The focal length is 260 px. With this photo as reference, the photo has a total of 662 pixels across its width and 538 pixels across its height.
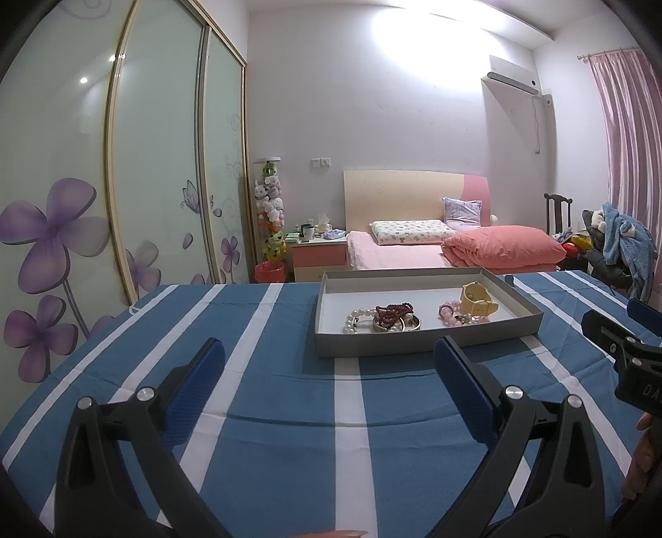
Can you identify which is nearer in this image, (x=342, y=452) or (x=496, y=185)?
(x=342, y=452)

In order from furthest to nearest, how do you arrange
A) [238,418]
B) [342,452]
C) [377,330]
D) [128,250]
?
[128,250] > [377,330] > [238,418] > [342,452]

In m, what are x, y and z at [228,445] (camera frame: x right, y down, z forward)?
(-0.087, 0.151, 0.166)

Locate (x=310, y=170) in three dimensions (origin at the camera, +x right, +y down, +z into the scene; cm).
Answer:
(-18.1, -89.0, 216.9)

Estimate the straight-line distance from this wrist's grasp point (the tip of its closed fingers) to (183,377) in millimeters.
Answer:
78

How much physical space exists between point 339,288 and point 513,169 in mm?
2808

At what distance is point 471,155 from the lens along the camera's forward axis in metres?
2.076

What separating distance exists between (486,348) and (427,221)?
6.668 ft

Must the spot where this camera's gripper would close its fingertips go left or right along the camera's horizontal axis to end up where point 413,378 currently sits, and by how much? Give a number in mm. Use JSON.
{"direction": "right", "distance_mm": 89}

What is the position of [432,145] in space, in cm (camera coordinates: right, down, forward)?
(97.2, -117.7, 206.9)

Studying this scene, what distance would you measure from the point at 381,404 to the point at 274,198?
2.046m

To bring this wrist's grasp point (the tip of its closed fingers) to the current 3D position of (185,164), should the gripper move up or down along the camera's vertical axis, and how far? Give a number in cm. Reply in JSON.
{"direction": "up", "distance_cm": 62.5}

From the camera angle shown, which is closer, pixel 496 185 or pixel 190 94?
pixel 190 94

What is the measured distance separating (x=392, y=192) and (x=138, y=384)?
7.372 ft

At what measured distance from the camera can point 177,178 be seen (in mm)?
1113

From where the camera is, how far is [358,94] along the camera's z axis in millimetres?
1929

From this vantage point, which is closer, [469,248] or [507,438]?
[507,438]

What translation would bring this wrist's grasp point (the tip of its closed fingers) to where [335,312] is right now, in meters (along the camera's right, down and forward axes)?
(0.008, 0.032, 0.262)

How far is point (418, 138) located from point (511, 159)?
3.768 ft

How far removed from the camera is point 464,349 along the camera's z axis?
275 mm

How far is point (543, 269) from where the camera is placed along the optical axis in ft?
3.555

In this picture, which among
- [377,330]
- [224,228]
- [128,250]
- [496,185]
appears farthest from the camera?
[496,185]

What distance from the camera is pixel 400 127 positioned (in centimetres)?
202.8

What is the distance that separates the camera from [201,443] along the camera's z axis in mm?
164

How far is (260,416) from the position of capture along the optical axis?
0.202m

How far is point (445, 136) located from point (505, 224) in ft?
3.807

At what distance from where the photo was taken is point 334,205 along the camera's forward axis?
7.434 ft
